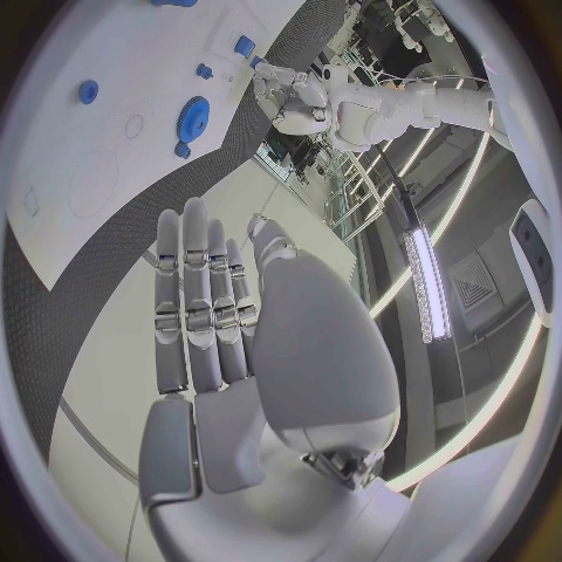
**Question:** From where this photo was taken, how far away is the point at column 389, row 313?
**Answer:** It's roughly 212.5 cm from the lens.

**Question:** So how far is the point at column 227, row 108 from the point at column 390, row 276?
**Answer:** It's about 280.3 cm.

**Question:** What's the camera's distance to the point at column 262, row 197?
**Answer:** I'd estimate 121.8 cm.

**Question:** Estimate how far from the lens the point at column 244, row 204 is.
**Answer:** Maybe 117.3 cm.

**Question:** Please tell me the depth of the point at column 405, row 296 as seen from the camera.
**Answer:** That's 193.3 cm.

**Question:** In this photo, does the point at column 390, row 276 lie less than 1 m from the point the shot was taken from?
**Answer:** No

